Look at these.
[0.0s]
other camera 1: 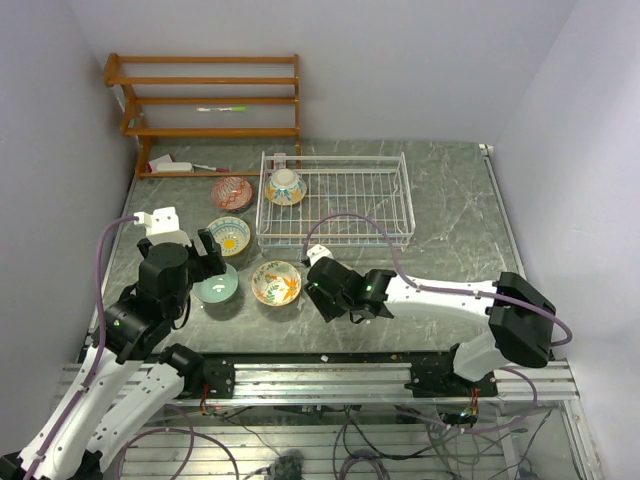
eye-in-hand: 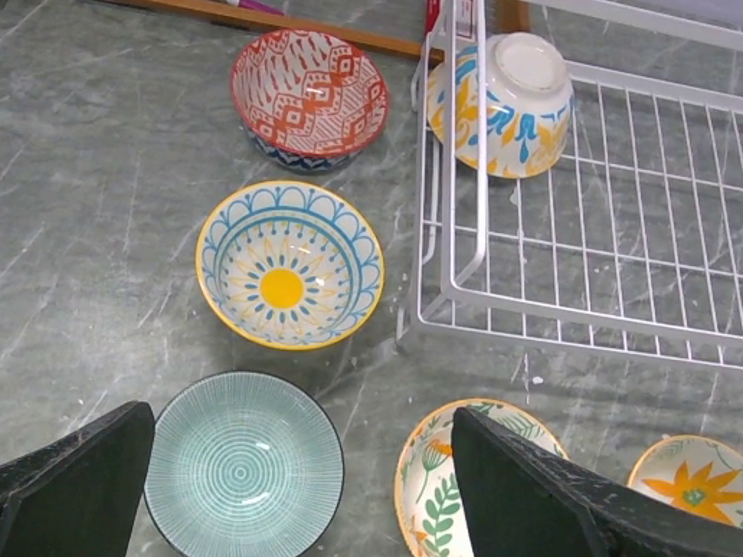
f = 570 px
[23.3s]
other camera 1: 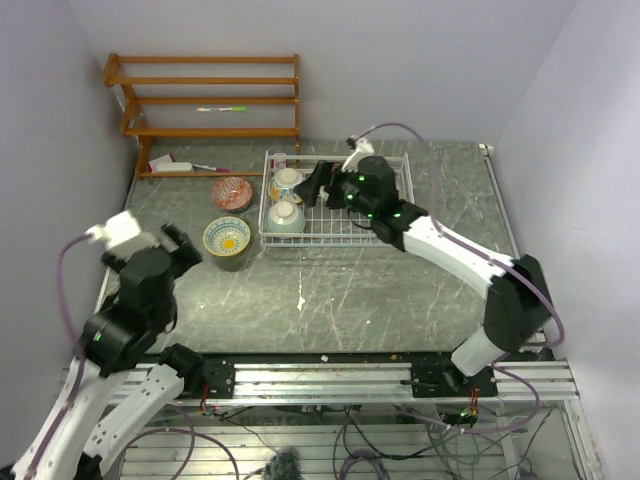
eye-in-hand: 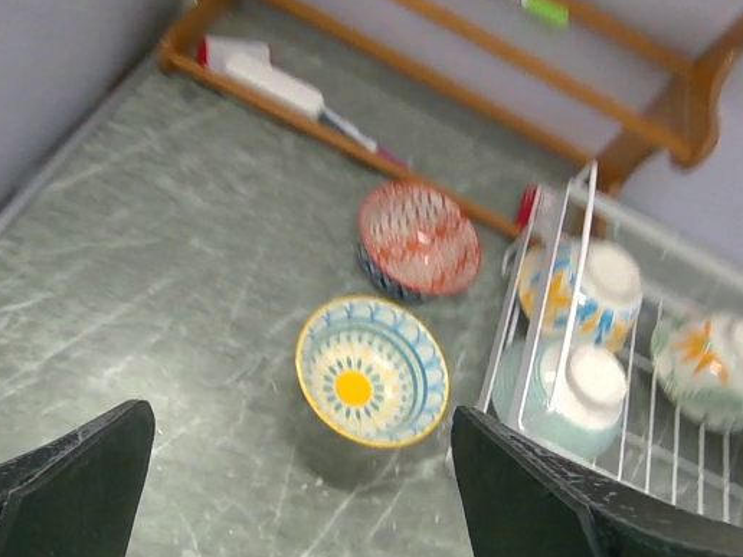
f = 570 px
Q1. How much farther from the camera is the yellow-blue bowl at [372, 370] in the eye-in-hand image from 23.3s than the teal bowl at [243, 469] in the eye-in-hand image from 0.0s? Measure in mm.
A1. 115 mm

